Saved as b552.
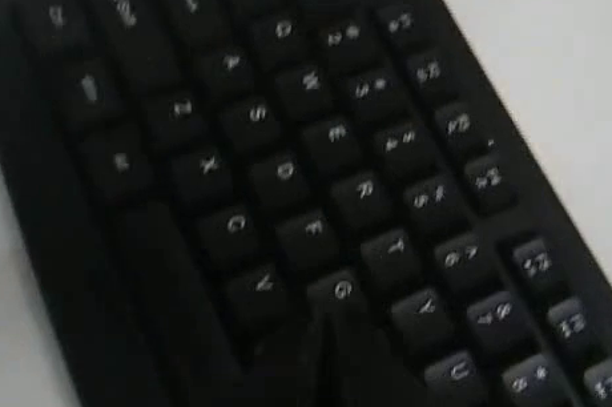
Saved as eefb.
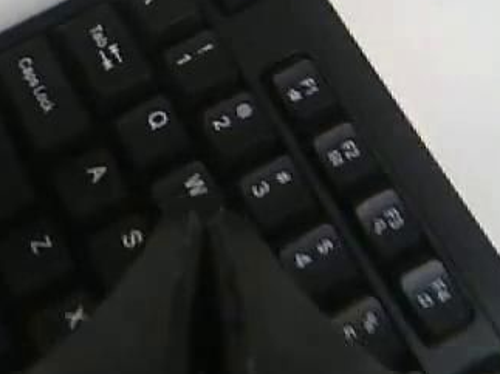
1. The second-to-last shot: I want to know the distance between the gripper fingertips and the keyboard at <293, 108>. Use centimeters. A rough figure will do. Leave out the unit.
9
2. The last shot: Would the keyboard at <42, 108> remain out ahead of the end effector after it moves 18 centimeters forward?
Nope
